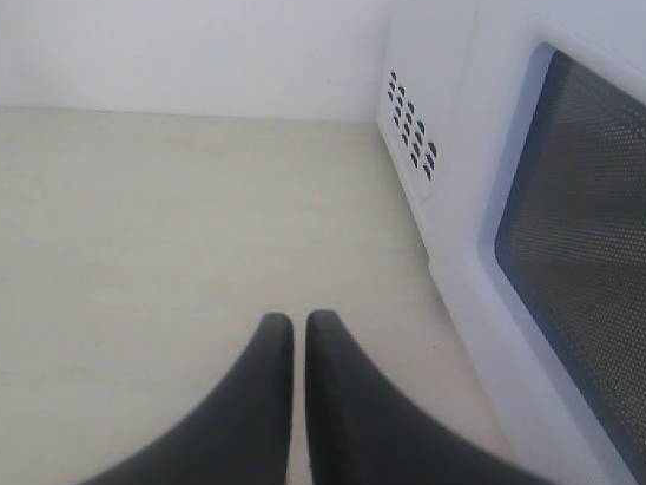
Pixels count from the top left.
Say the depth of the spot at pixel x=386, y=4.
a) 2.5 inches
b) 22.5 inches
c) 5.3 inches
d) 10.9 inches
b)

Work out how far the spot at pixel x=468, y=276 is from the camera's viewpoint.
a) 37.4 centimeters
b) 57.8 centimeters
a)

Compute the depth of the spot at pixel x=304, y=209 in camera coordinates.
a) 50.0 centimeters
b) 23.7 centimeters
a)

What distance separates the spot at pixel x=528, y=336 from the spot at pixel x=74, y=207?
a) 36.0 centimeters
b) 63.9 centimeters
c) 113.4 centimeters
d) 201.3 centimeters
a)

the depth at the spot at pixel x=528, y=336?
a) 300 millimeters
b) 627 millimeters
a)

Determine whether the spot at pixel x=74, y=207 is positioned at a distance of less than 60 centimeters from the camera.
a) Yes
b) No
a)

